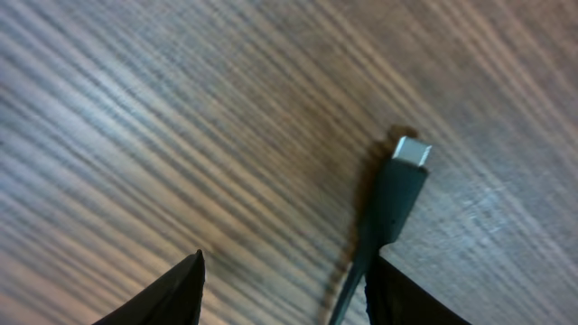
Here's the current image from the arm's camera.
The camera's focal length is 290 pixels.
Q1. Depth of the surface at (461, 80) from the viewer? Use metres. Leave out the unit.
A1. 0.071

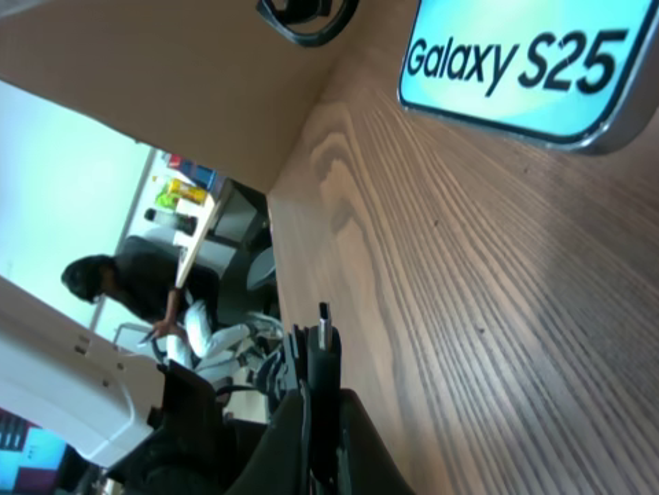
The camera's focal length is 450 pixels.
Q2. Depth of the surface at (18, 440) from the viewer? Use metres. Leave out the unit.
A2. 1.499

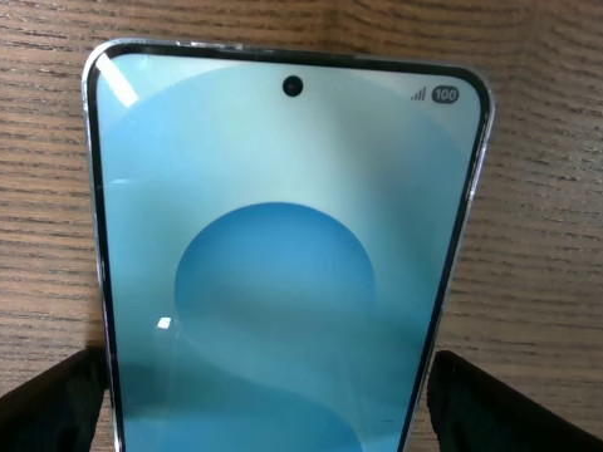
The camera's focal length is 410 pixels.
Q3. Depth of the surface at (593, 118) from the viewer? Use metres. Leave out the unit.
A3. 0.086

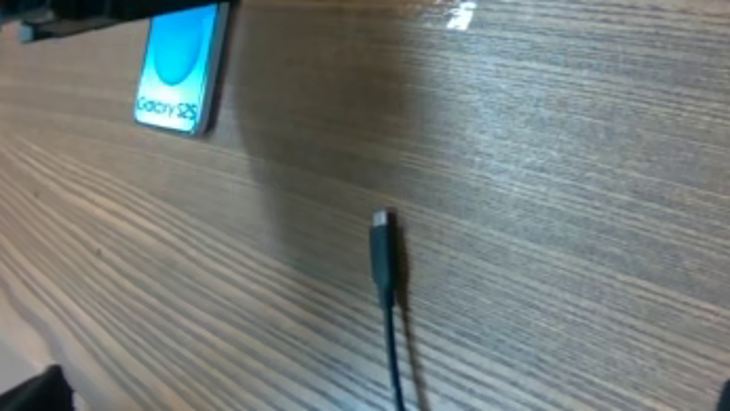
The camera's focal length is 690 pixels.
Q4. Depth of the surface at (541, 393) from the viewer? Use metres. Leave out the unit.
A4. 0.241

